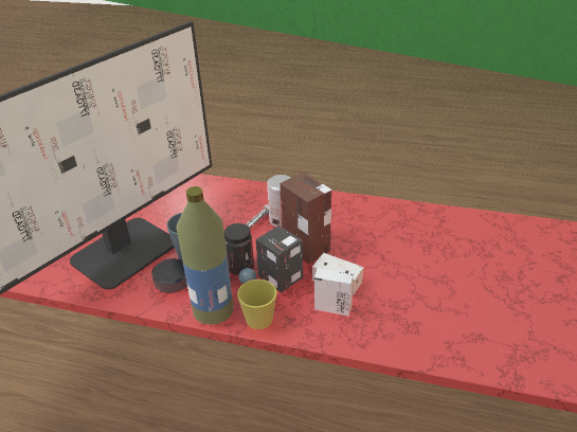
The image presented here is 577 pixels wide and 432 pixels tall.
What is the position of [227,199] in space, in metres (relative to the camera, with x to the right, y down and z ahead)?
(-0.166, -0.044, 1.536)

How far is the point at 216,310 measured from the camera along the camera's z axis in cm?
116.0

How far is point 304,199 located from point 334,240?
0.207 metres

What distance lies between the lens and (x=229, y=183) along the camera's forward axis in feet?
5.238

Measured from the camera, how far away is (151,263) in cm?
133.7

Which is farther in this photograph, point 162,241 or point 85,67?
point 162,241

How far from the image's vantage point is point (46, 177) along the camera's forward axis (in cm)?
112.2

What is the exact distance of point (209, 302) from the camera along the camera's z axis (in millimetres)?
1141

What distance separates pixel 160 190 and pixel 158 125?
0.167 m

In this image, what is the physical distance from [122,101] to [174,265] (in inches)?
14.78

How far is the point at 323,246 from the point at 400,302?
223 millimetres

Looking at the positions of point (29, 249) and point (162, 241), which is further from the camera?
point (162, 241)

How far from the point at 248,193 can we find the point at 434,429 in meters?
1.118

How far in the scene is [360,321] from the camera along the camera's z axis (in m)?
1.180

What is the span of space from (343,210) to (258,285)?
0.401 meters

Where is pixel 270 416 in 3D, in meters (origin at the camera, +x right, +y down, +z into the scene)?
(-0.065, 0.731, 2.053)

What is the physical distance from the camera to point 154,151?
4.330ft

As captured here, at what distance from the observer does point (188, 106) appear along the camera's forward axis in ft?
4.438

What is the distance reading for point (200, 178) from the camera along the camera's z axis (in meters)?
1.622

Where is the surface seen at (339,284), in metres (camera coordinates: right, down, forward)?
(0.102, 0.137, 1.143)
